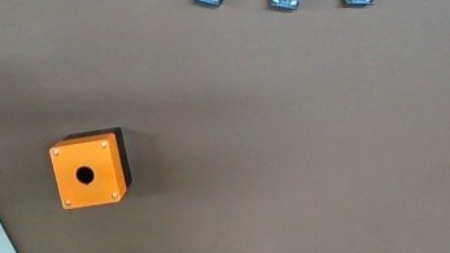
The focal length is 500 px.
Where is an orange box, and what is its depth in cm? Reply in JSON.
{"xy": [91, 169], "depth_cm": 60.4}
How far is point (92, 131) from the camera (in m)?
0.65
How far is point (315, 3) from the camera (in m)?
0.62
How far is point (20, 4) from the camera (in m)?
0.63
